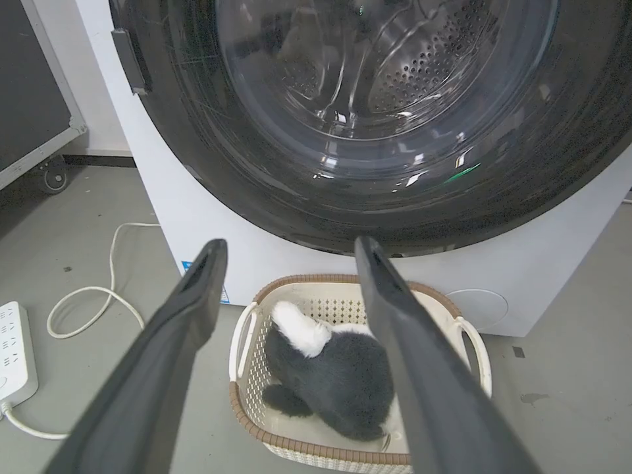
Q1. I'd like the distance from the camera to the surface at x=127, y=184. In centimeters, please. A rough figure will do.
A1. approximately 104 centimeters

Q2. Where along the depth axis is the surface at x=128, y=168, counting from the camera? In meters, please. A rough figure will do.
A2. approximately 1.11 meters

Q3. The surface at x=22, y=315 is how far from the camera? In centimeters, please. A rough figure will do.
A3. approximately 63 centimeters

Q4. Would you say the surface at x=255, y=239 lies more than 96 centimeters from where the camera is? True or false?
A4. false

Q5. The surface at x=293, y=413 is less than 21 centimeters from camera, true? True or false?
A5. false

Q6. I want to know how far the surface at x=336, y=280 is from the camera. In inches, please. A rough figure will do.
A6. approximately 20 inches

